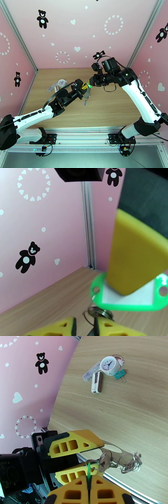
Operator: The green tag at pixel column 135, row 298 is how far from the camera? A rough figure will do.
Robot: ~7 cm
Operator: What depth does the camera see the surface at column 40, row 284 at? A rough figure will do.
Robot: ~67 cm
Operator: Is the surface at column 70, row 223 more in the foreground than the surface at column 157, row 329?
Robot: nope
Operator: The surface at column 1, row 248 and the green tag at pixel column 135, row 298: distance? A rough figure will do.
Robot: ~56 cm
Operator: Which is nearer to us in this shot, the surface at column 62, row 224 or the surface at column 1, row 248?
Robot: the surface at column 1, row 248
